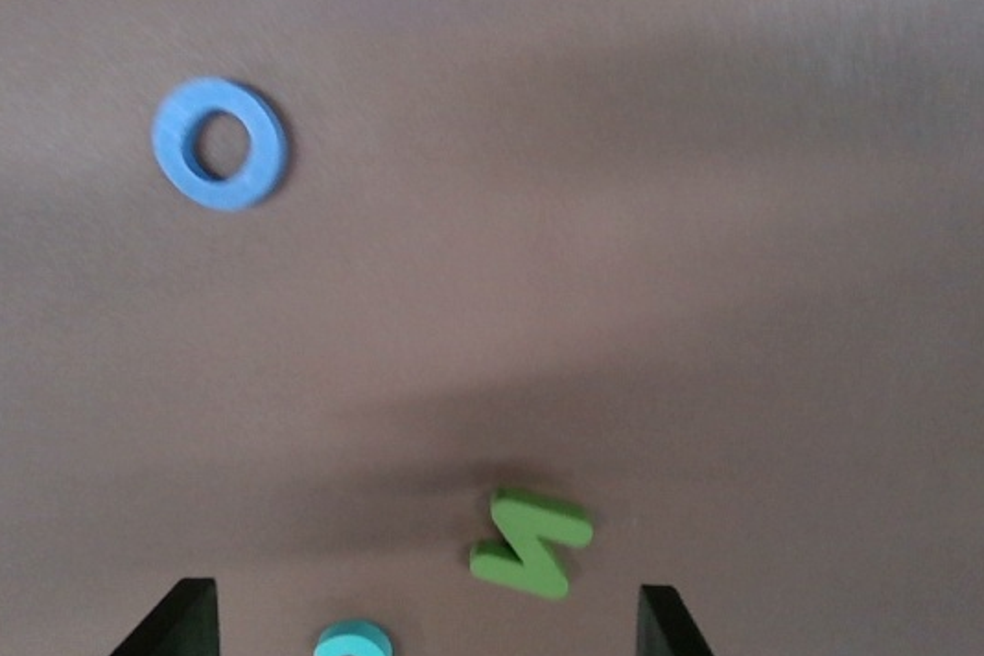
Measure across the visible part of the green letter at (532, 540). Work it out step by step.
Real size ≈ 3.2 cm
Opposite edges: (517, 591), (546, 495)
Apparent size = √((546 - 517)² + (591 - 495)²) = 100 px
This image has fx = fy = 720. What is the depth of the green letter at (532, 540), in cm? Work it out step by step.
Distance from the camera = focal length × real size / apparent size = 720 × 3.2 / 100 = 23.0 cm
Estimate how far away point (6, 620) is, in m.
0.24
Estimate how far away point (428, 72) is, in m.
0.18
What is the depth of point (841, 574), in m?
0.23
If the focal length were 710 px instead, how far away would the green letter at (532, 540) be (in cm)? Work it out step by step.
Distance from the camera = focal length × real size / apparent size = 710 × 3.2 / 100 = 22.7 cm
